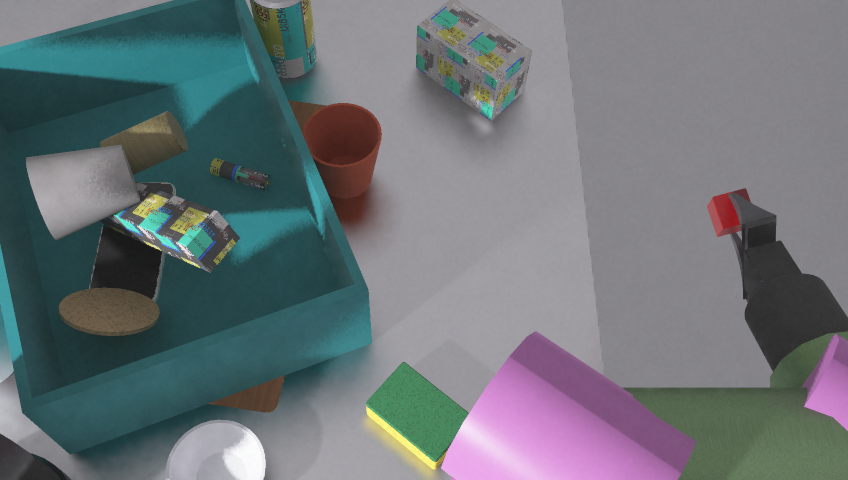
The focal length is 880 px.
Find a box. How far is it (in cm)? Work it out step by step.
Pixel: (472, 58)
Endpoints: (422, 22), (521, 92)
Size in pixels = sqrt((521 - 422)**2 + (92 - 22)**2) = 121 px
Physical size ~ 13.9 cm
Distance from the camera = focal length * physical size / size in pixels = 880 * 13.9 / 121 = 101.1 cm
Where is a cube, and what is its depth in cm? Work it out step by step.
Pixel: (725, 213)
Endpoints: (725, 193), (736, 231)
Size in pixels = sqrt((736 - 725)**2 + (231 - 193)**2) = 40 px
Physical size ~ 3.5 cm
Distance from the camera = focal length * physical size / size in pixels = 880 * 3.5 / 40 = 77.0 cm
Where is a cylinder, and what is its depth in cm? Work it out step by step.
Pixel: (150, 142)
Endpoints: (135, 125), (153, 165)
Size in pixels = sqrt((153 - 135)**2 + (165 - 125)**2) = 44 px
Physical size ~ 4.2 cm
Distance from the camera = focal length * physical size / size in pixels = 880 * 4.2 / 44 = 84.0 cm
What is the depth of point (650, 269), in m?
1.904
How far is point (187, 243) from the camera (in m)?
0.777
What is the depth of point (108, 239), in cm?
92.0
